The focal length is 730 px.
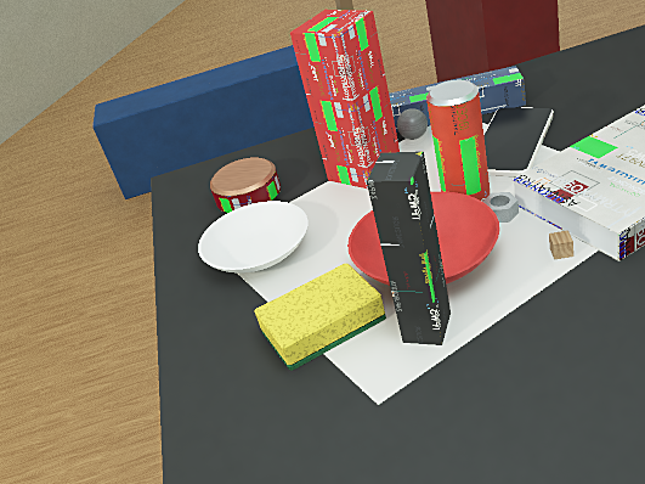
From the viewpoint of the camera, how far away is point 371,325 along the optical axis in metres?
0.682

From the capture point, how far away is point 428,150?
3.029ft

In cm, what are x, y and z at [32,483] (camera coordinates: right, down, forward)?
(-66.7, 55.4, 169.0)

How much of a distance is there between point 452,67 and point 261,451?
2224 millimetres

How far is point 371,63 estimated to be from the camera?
0.819m

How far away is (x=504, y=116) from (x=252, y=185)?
0.336 m

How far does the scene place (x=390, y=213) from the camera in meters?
0.571

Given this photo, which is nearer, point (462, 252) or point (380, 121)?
point (462, 252)

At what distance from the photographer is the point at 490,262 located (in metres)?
0.721

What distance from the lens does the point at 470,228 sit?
2.464 feet

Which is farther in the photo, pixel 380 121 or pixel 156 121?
pixel 156 121

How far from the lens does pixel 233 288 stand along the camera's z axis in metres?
0.783

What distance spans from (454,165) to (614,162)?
163mm

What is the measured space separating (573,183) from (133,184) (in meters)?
2.155

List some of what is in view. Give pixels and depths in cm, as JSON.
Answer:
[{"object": "can", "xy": [459, 138], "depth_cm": 74.5}, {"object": "nut", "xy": [503, 206], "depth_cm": 76.2}, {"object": "cube", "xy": [561, 245], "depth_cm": 69.2}, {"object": "ball", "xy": [412, 124], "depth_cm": 92.6}]

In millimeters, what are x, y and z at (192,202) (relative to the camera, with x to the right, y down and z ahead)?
(-170, -52, 954)

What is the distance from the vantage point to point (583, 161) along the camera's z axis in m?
0.768

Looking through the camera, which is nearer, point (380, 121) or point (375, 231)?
point (375, 231)
